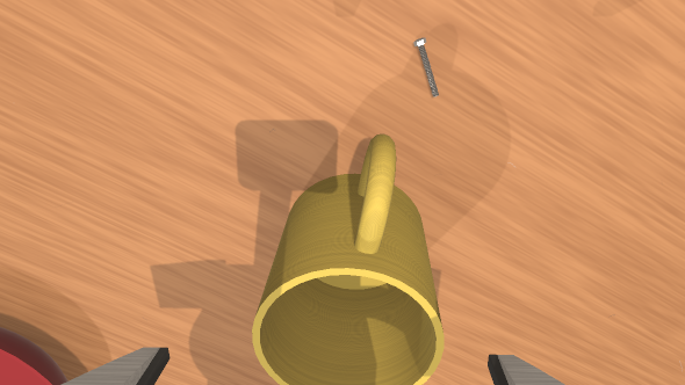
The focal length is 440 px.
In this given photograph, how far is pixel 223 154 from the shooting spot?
22.4cm

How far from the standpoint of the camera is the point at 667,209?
22.3 cm

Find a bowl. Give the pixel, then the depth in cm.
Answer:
[8,372], 30.6 cm

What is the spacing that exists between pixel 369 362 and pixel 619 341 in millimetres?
169

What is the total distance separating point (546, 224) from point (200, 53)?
0.193 metres

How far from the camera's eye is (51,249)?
259 millimetres

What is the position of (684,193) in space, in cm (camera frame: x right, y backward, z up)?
(17.2, -21.8, 0.0)

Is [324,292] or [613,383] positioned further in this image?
[613,383]

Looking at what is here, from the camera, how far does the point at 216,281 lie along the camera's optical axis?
0.861 feet

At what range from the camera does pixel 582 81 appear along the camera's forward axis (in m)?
0.196

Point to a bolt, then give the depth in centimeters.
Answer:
(426, 65), 19.3 centimeters

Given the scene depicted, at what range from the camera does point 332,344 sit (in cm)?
21.6

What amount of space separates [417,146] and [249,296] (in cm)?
13.6

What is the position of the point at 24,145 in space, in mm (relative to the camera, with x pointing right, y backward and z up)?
(-162, -228, 24)

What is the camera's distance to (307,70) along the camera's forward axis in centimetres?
20.1

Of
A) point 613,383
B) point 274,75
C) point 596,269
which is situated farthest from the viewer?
point 613,383

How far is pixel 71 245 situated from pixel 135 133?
3.42 inches

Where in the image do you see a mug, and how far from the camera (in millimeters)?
(351, 313), 237 millimeters

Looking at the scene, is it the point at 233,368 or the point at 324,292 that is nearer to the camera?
the point at 324,292

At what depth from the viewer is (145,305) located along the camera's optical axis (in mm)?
275
